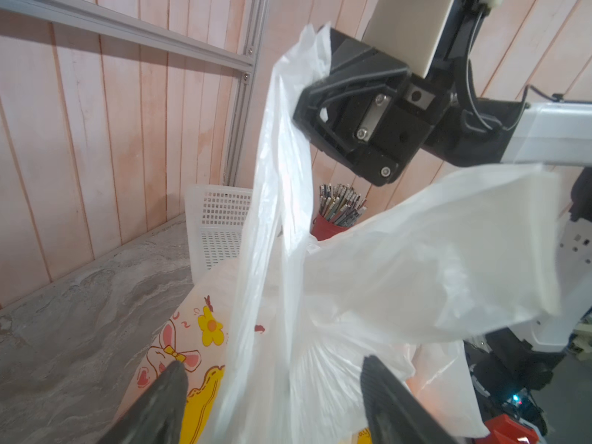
Q: Who's farther from the camera here, the point at 11,404 or the point at 74,249?
A: The point at 74,249 is further.
Q: Distance of the point at 361,80 from the lens in cm?
A: Looks like 13.9cm.
Q: Estimate how far from the lens the point at 389,154 is. [cm]
A: It's 17.7cm away.
